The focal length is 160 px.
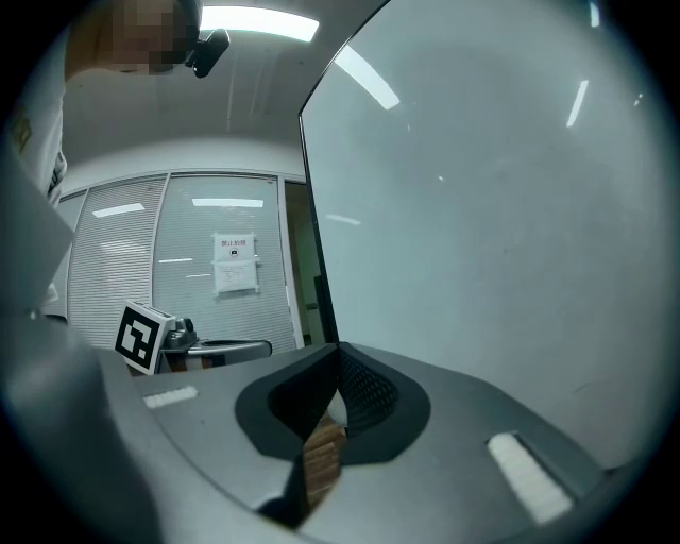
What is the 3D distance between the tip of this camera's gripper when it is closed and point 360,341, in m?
0.167

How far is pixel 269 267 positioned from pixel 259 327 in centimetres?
48.7

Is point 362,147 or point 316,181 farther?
point 316,181

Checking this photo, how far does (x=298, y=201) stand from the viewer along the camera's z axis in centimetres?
155.4

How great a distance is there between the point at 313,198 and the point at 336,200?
92 mm

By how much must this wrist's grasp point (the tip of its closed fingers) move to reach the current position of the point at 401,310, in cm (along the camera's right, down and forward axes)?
(8.2, 0.0, 8.4)

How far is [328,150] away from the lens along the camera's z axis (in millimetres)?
293

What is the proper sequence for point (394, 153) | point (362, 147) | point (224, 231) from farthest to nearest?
point (224, 231) > point (362, 147) > point (394, 153)

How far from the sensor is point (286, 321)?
4.017 ft

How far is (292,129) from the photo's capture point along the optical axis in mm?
1641

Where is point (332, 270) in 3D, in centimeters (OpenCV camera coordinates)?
(-1.7, 0.3, 30.9)

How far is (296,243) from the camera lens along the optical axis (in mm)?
1448

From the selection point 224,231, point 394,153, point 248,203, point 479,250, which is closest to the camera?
point 479,250

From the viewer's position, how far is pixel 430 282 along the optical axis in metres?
0.159

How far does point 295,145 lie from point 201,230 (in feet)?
4.855

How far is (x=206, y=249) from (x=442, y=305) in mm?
1454

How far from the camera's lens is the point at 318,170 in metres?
0.330

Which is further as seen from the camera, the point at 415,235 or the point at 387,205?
the point at 387,205

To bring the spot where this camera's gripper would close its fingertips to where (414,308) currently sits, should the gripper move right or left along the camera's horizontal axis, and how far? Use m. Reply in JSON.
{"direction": "right", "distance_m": 0.093}

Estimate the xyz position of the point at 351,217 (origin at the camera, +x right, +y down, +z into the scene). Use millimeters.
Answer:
(16, -84, 254)

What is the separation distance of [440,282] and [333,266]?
19.5 cm

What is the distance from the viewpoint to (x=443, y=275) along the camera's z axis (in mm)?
147

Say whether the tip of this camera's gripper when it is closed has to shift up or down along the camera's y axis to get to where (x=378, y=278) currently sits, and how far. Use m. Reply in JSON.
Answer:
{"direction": "up", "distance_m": 0.039}

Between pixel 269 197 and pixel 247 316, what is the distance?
108.1cm

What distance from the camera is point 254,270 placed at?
1.182 meters

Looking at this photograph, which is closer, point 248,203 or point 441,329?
point 441,329

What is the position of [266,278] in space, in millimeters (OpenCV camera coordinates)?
(-602, 83, 1223)
